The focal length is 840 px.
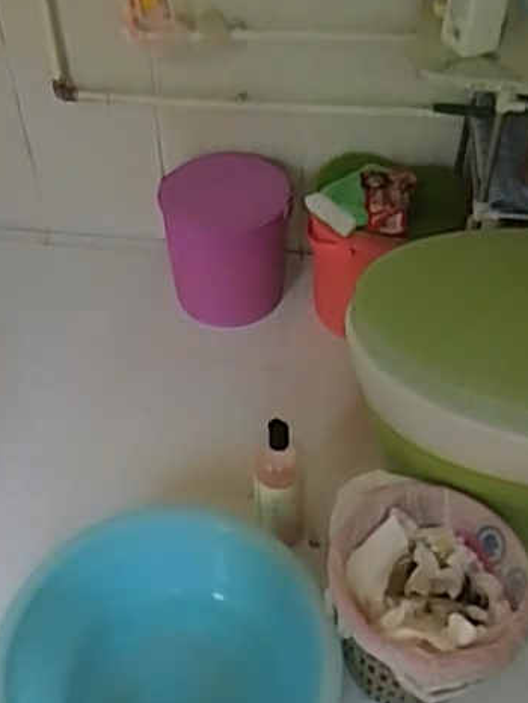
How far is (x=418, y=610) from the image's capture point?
1099 millimetres

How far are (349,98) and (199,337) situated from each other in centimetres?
60.3

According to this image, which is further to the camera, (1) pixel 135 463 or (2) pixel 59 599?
(1) pixel 135 463

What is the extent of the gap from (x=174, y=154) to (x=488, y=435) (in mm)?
977

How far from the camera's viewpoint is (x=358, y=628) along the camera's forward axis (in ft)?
3.503

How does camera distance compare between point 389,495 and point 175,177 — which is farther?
point 175,177

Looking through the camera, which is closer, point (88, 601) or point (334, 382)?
point (88, 601)

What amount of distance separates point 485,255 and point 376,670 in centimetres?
58.2

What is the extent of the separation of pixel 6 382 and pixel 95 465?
10.84 inches

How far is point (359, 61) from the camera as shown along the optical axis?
4.897ft

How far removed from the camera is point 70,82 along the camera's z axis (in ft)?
5.312

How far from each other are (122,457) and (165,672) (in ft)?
2.123

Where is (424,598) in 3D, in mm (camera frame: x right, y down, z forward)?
(206, 317, 1117)

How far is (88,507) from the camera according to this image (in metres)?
1.713

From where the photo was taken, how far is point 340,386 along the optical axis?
159.7 cm

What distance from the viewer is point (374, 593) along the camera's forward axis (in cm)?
110.0

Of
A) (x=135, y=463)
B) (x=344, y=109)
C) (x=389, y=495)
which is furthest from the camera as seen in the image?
(x=135, y=463)

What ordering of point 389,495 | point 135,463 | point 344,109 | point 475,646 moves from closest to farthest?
point 475,646 < point 389,495 < point 344,109 < point 135,463

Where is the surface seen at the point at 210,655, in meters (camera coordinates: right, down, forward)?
(-0.076, 0.425, 1.199)

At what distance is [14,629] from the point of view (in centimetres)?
120.2

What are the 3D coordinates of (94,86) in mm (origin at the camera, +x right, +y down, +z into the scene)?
(-337, -525, 1627)

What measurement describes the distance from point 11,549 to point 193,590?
24.44 inches

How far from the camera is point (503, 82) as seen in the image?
1.113m
